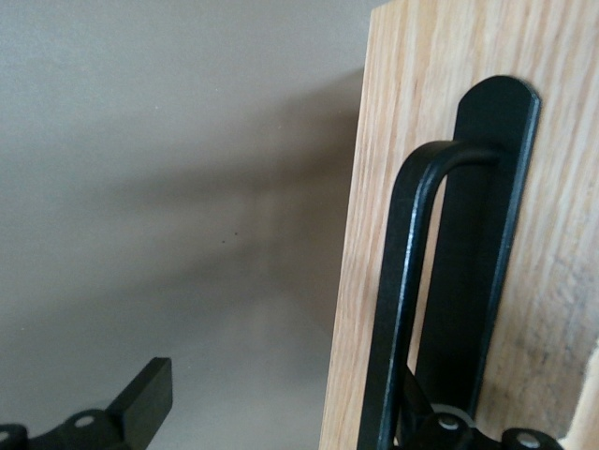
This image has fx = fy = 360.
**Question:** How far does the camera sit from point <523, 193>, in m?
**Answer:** roughly 0.120m

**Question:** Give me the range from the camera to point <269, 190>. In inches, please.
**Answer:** roughly 13.8in

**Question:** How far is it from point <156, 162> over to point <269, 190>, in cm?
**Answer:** roughly 10.3cm

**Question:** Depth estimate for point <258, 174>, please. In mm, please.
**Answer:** roughly 342mm

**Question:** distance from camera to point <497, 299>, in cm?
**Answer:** roughly 12.7cm

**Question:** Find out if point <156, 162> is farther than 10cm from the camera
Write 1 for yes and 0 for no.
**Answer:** 1

